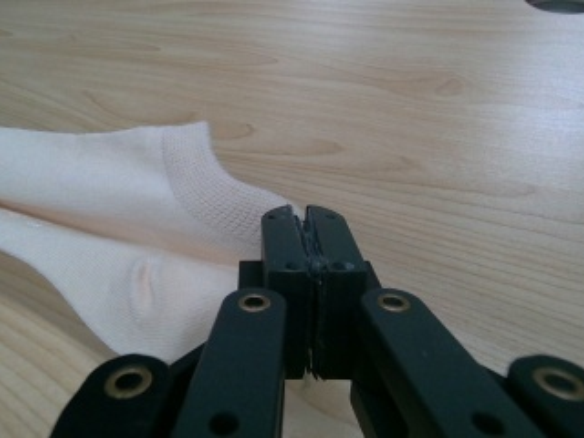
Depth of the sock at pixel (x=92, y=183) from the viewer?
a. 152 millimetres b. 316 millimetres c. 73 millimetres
a
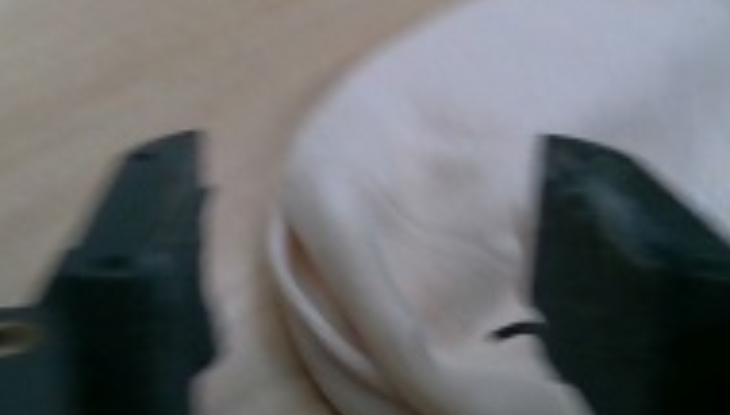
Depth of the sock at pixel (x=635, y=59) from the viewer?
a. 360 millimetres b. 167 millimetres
b
